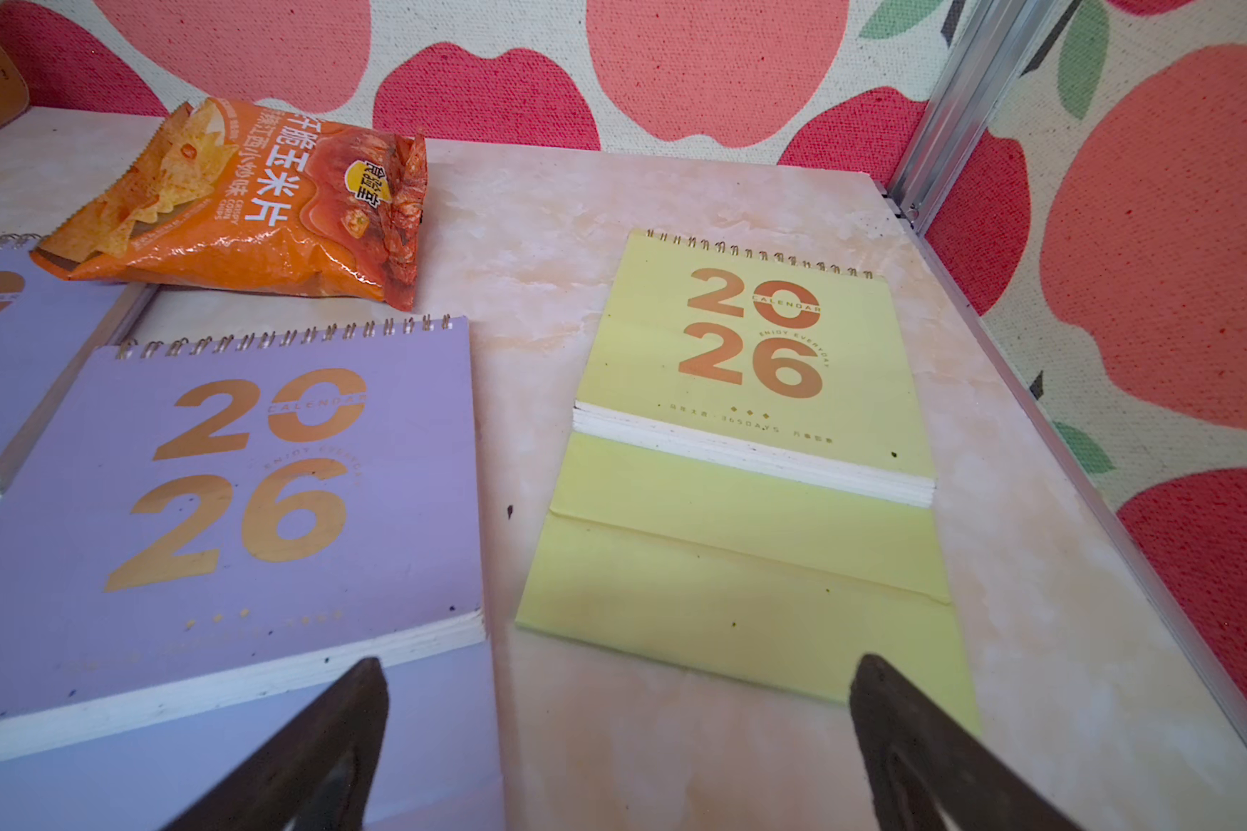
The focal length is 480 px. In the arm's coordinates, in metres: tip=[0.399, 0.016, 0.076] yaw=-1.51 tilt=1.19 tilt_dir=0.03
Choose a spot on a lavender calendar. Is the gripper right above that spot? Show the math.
Lavender calendar: at (229, 536)
Where the gripper would land: (597, 747)
Gap right in the image: about -0.127 m
Gap up in the image: about 0.052 m
Image right, in the arm's axes = (cos(yaw), sin(yaw)) = (cos(-1.51), sin(-1.51)) = (0.061, -0.998)
Image up, in the arm's axes = (-sin(yaw), cos(yaw)) = (0.998, 0.061)
Move = gap right * image right + gap up * image up = -0.127 * (0.061, -0.998) + 0.052 * (0.998, 0.061) = (0.044, 0.130) m
New position = tip + move = (0.399, 0.016) + (0.044, 0.130) = (0.443, 0.146) m
Length of the move = sqrt(0.044^2 + 0.130^2) = 0.137 m
Lined up (within 0.02 m)? 0.137 >= 0.02, so no
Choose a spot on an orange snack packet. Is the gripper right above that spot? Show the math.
Orange snack packet: at (257, 200)
Where the gripper would land: (597, 747)
Gap right in the image: about -0.168 m
Gap up in the image: about 0.191 m
Image right, in the arm's axes = (cos(yaw), sin(yaw)) = (cos(-1.51), sin(-1.51)) = (0.061, -0.998)
Image up, in the arm's axes = (-sin(yaw), cos(yaw)) = (0.998, 0.061)
Move = gap right * image right + gap up * image up = -0.168 * (0.061, -0.998) + 0.191 * (0.998, 0.061) = (0.180, 0.179) m
New position = tip + move = (0.399, 0.016) + (0.180, 0.179) = (0.579, 0.195) m
Length of the move = sqrt(0.180^2 + 0.179^2) = 0.254 m
Lined up (within 0.02 m)? 0.254 >= 0.02, so no
